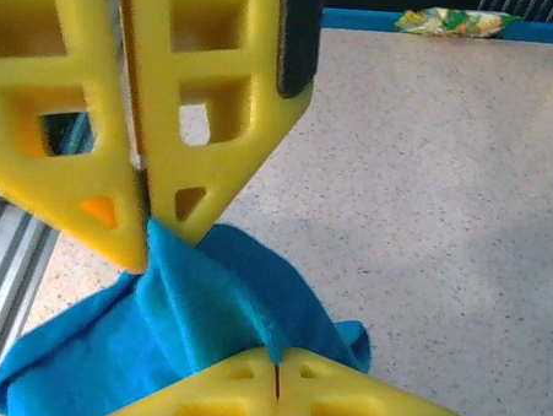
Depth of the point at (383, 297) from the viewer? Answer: Depth: 17.2 inches.
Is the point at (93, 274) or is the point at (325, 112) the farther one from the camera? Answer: That's the point at (325, 112).
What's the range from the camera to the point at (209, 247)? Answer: The camera is 3.8 inches from the point at (209, 247).
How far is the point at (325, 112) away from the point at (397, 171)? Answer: About 4.6 inches.
